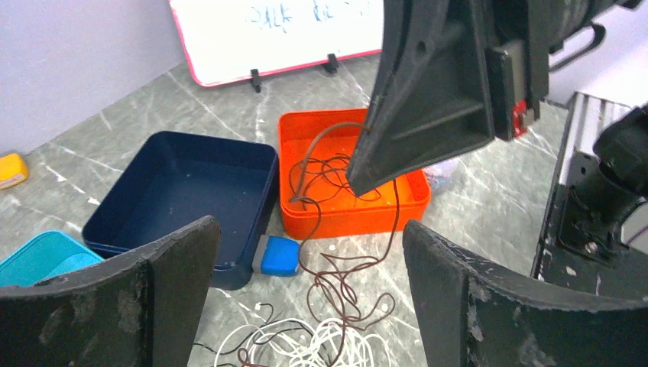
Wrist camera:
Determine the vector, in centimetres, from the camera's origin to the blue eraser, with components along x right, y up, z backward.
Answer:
[-5.5, -8.7, -37.8]
